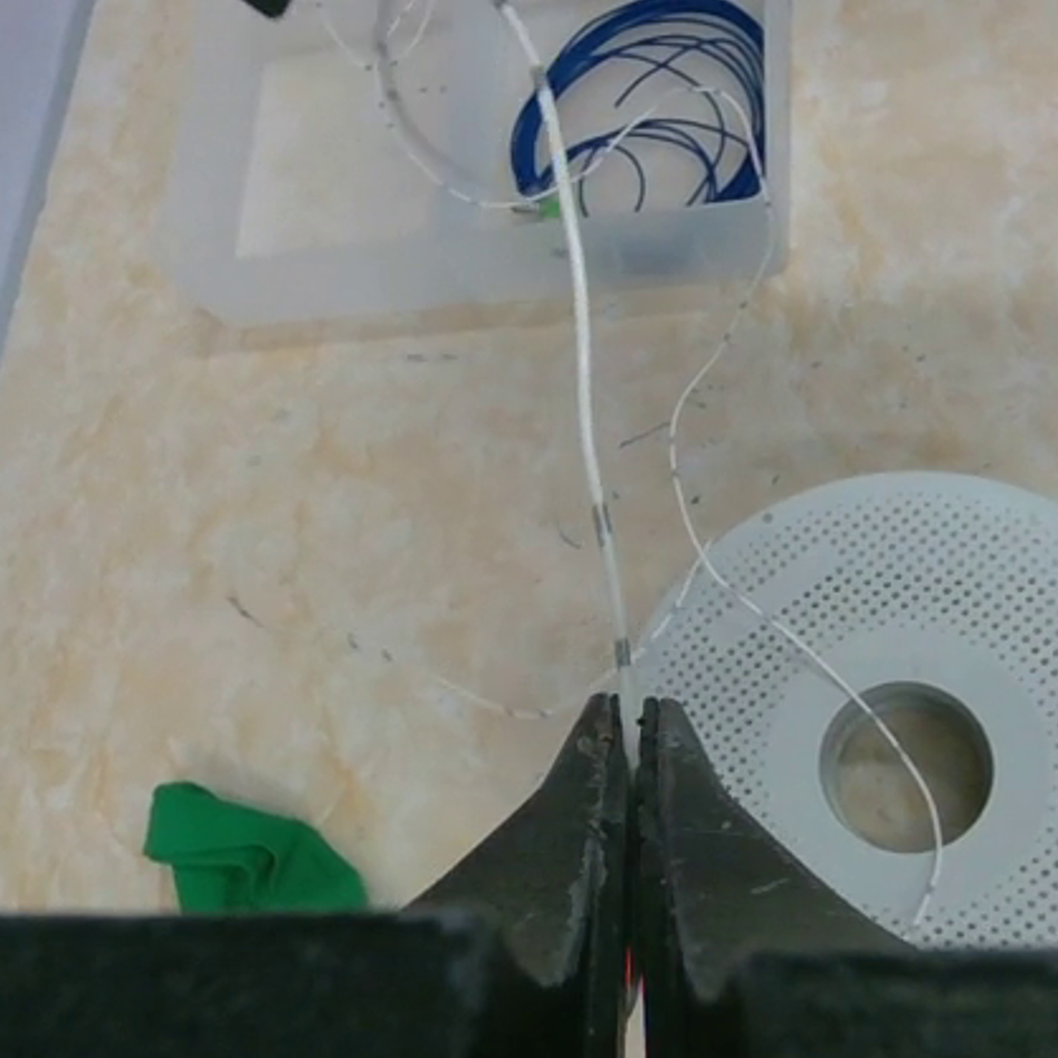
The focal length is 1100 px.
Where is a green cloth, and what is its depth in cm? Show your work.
Location: (251, 859)
Edges: (145, 847), (330, 847)
Apparent span = 330 - 145 = 185 px
True span: about 7.6 cm
Depth = focal length * true span / apparent span = 1100 * 7.6 / 185 = 45.2 cm
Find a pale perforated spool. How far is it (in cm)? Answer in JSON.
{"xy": [945, 580], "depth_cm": 36.1}
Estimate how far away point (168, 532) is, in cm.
53.3
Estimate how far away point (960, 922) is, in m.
0.33
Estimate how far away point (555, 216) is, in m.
0.47
